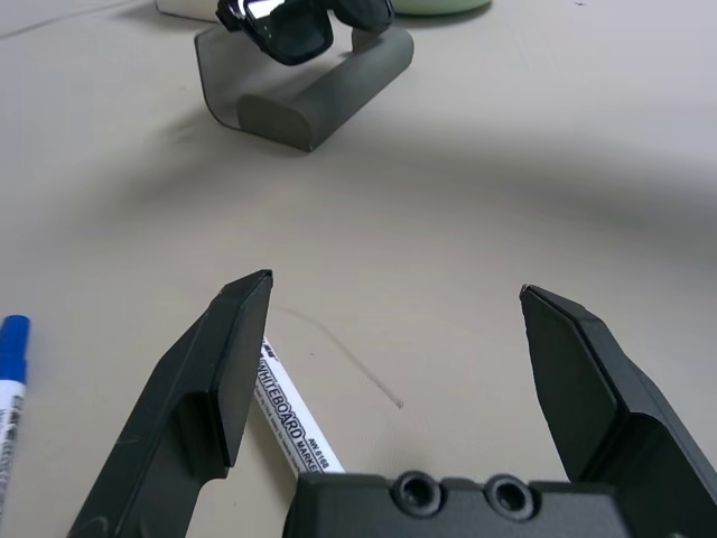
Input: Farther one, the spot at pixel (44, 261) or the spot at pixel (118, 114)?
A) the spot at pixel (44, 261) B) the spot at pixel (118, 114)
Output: B
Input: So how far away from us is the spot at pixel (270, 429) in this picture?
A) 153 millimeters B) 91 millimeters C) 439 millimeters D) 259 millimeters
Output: A
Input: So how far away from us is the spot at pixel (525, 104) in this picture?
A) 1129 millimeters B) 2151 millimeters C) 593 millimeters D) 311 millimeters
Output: D
